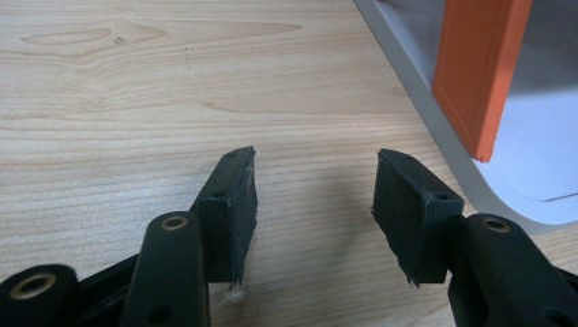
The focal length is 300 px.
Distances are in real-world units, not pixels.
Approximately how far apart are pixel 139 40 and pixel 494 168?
17.1 centimetres

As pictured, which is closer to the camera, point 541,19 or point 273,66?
point 273,66

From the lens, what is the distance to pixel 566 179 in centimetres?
12.8

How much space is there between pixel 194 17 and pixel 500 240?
0.167 meters

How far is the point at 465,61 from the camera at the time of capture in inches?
4.55

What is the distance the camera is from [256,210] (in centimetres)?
10.9

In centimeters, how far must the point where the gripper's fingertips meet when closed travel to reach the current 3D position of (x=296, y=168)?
1.1

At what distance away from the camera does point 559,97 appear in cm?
15.4

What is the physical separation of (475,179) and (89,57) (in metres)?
0.177

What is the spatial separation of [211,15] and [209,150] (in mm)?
88

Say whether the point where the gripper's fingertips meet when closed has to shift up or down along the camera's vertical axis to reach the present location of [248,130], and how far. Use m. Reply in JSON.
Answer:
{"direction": "up", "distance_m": 0.022}

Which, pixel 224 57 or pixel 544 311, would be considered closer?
pixel 544 311

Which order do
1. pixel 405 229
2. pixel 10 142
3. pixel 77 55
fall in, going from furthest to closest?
1. pixel 77 55
2. pixel 10 142
3. pixel 405 229

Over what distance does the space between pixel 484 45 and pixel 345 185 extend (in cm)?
7.2

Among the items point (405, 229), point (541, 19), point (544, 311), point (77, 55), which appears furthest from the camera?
point (541, 19)

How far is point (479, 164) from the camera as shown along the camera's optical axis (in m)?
0.118

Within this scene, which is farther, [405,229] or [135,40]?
[135,40]

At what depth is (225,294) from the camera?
3.68 inches

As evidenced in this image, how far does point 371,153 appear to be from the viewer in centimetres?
12.9

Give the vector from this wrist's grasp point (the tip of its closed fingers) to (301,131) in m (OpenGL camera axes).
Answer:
(-0.004, 0.022, -0.016)

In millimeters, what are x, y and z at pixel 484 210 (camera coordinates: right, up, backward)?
(79, -19, -119)

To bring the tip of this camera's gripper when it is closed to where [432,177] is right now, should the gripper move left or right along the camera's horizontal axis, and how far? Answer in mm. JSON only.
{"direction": "right", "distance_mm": 29}

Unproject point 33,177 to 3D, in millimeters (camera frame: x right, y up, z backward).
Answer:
(-91, -5, -104)

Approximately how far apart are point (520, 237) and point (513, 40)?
0.244 feet

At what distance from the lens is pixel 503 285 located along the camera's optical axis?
0.051 metres

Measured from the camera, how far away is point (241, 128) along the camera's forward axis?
126 millimetres

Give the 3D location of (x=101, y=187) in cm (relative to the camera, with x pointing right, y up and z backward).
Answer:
(-6.8, -0.8, -10.6)
